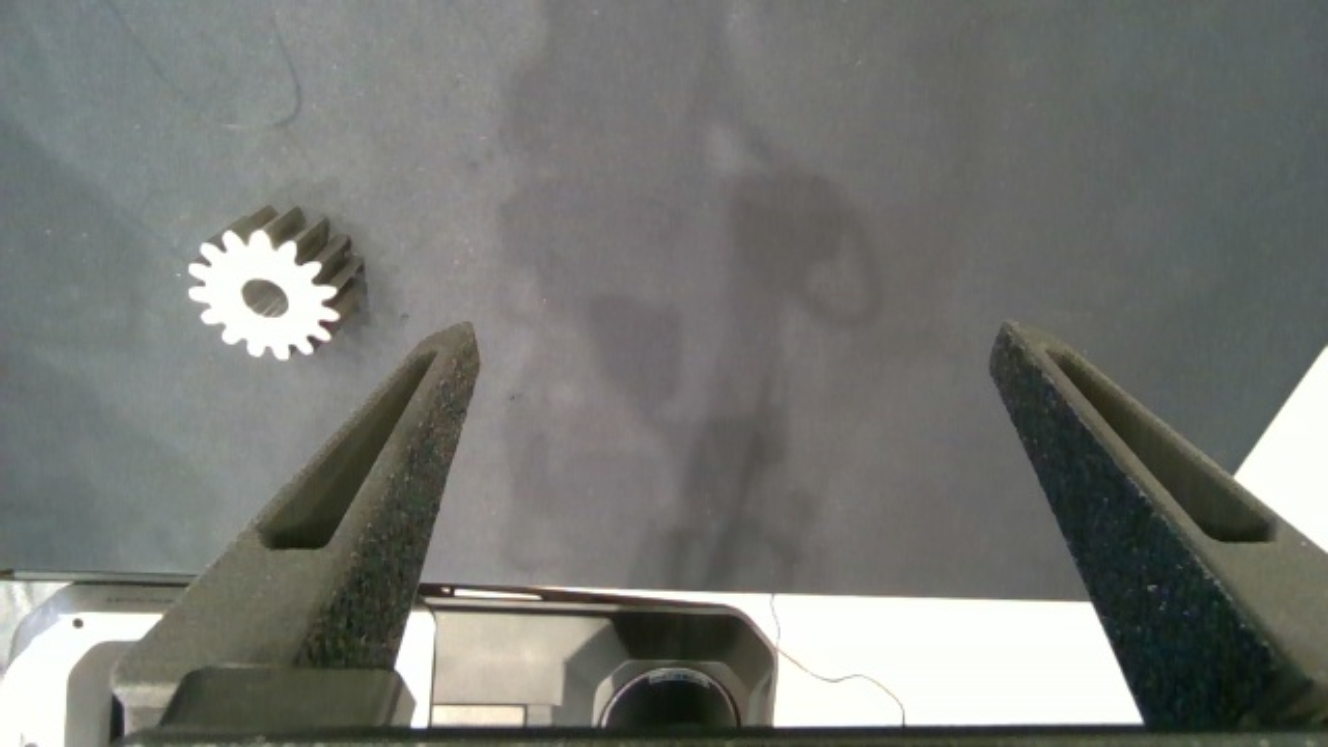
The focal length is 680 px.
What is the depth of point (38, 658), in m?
0.406
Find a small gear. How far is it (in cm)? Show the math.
Pixel: (279, 272)
Edges: (222, 335), (329, 228)
Apparent span = sqrt((329 - 222)^2 + (335 - 228)^2) = 151 px
Actual span: about 5.4 cm
Depth = focal length * actual span / apparent span = 680 * 5.4 / 151 = 24.3 cm
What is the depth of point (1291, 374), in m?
0.328
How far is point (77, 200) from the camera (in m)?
0.247
